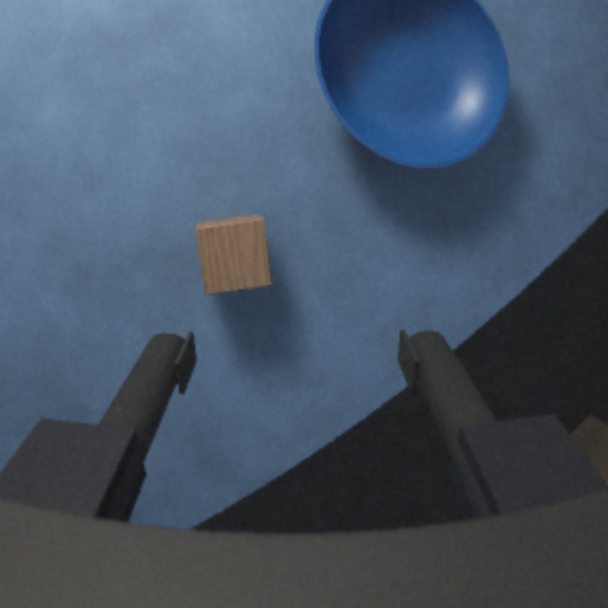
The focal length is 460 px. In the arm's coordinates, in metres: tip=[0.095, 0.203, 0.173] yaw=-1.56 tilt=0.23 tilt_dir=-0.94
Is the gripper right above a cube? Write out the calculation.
Cube: pixel (232, 254)
Where the gripper would land: (251, 265)
Error right in the picture ~ -0.011 m
Error up in the picture ~ 0.007 m
Picture right, in the arm's axes = (cos(yaw), sin(yaw)) = (cos(-1.56), sin(-1.56)) = (0.011, -1.000)
Picture up, in the arm's axes = (-sin(yaw), cos(yaw)) = (1.000, 0.011)
Move = error right * picture right + error up * picture up = -0.011 * (0.011, -1.000) + 0.007 * (1.000, 0.011) = (0.007, 0.011) m
Target = tip + move = (0.095, 0.203) + (0.007, 0.011) = (0.102, 0.214) m
Distance to move = sqrt(0.007**2 + 0.011**2) = 0.013 m
Lined up (within 0.02 m)? 0.013 < 0.02, so yes
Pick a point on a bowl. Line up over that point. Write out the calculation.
Bowl: pixel (411, 64)
Where the gripper would land: (251, 265)
Error right in the picture ~ 0.123 m
Error up in the picture ~ 0.138 m
Picture right, in the arm's axes = (cos(yaw), sin(yaw)) = (cos(-1.56), sin(-1.56)) = (0.011, -1.000)
Picture up, in the arm's axes = (-sin(yaw), cos(yaw)) = (1.000, 0.011)
Move = error right * picture right + error up * picture up = 0.123 * (0.011, -1.000) + 0.138 * (1.000, 0.011) = (0.139, -0.121) m
Target = tip + move = (0.095, 0.203) + (0.139, -0.121) = (0.234, 0.082) m
Distance to move = sqrt(0.139**2 + (-0.121)**2) = 0.184 m
Lined up already (within 0.02 m)? 0.184 >= 0.02, so no
